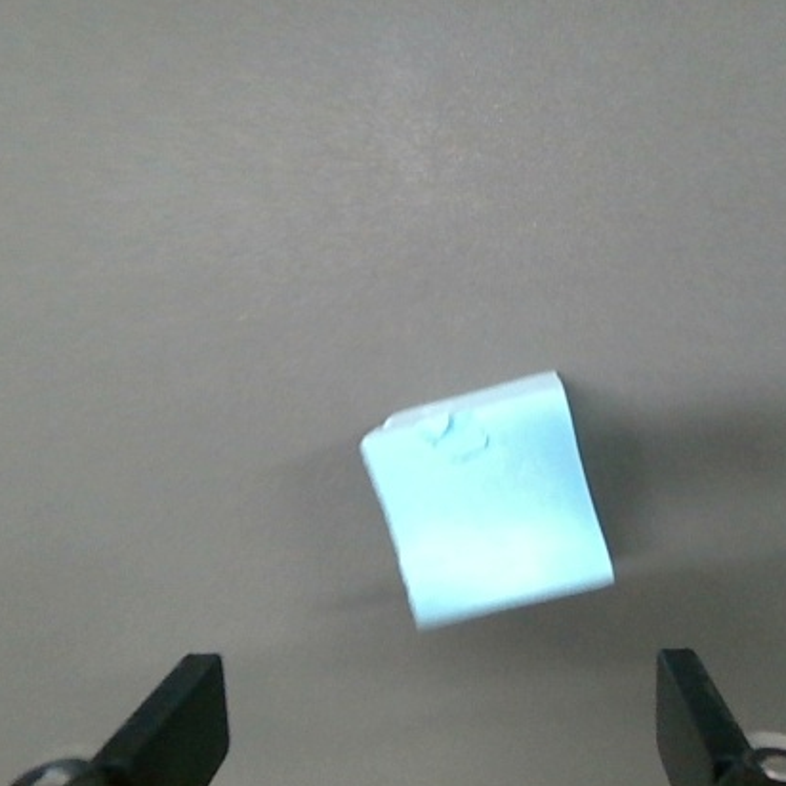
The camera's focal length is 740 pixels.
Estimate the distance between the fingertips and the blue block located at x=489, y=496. around 6.5 centimeters
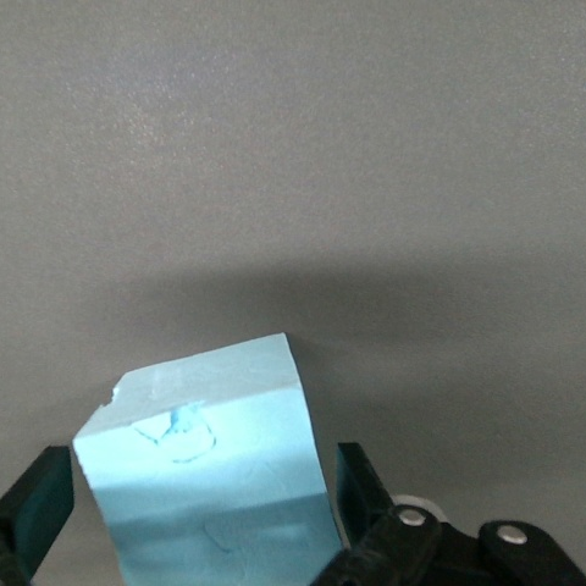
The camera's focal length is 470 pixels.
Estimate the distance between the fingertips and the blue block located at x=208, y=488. around 4.7 centimeters
